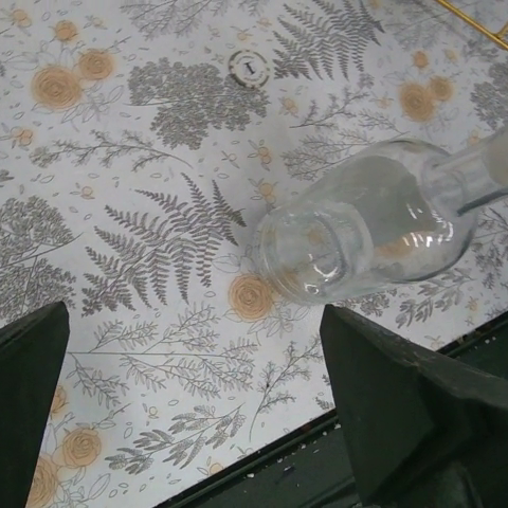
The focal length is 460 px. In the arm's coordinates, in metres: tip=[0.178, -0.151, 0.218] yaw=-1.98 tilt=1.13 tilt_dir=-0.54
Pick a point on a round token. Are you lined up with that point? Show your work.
Round token: pixel (250, 71)
Where the gripper would land if lowered straight down: (122, 345)
Error right in the image: about 0.107 m
Error up in the image: about 0.254 m
Image right, in the arm's axes = (cos(yaw), sin(yaw)) = (cos(-1.98), sin(-1.98)) = (-0.398, -0.917)
Image up, in the arm's axes = (-sin(yaw), cos(yaw)) = (0.917, -0.398)
Move = error right * image right + error up * image up = 0.107 * (-0.398, -0.917) + 0.254 * (0.917, -0.398) = (0.190, -0.199) m
Target = tip + move = (0.178, -0.151) + (0.190, -0.199) = (0.368, -0.350) m
Length of the move = sqrt(0.190^2 + (-0.199)^2) = 0.275 m
Lined up (within 0.02 m)? 0.275 >= 0.02, so no
